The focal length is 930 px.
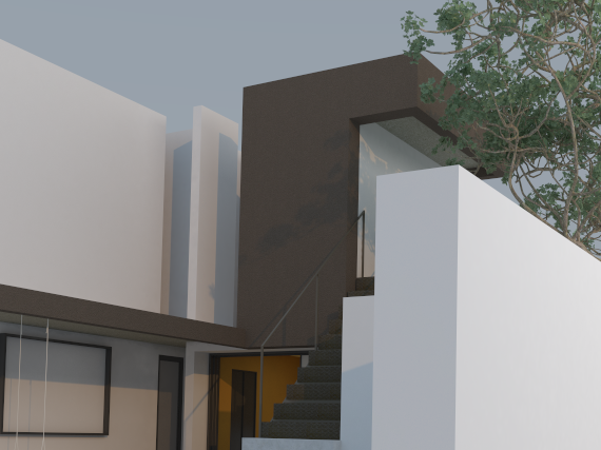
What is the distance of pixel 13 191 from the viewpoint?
40.4ft

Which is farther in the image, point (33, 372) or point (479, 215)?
point (33, 372)

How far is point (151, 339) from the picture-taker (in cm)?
1374

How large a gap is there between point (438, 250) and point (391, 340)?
545 mm

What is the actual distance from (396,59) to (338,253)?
2613 millimetres

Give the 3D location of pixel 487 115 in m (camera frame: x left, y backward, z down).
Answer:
(-2.07, -10.63, -1.19)

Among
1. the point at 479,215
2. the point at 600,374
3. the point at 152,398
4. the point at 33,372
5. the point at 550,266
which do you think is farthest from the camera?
the point at 152,398

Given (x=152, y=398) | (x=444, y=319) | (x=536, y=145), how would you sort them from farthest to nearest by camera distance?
(x=152, y=398)
(x=536, y=145)
(x=444, y=319)

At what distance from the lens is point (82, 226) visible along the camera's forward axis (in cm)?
1331

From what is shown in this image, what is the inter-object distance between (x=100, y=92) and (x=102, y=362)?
12.8 ft

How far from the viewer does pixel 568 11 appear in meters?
9.17

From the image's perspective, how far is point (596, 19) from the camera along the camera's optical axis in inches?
359

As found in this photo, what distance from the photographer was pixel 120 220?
13999 mm

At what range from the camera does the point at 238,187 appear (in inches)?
659

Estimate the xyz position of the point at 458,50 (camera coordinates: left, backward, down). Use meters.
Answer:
(-1.49, -9.18, -1.63)

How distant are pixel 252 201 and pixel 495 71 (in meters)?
3.97

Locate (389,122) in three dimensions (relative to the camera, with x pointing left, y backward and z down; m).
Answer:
(-1.26, -13.50, -1.41)

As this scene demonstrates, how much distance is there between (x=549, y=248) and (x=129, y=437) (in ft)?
29.1

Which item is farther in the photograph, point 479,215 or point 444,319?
point 479,215

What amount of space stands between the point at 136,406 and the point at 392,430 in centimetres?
951

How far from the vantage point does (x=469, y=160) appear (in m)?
15.2

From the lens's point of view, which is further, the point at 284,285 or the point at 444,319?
the point at 284,285

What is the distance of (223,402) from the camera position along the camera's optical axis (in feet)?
46.9
